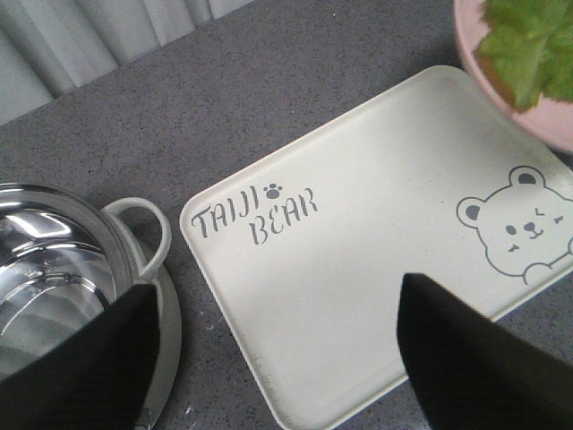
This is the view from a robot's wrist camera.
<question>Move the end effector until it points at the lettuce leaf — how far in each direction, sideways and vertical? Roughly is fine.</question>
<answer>Right by 20 cm, up by 5 cm.</answer>
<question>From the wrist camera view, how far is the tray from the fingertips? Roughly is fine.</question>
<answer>Around 40 cm.</answer>
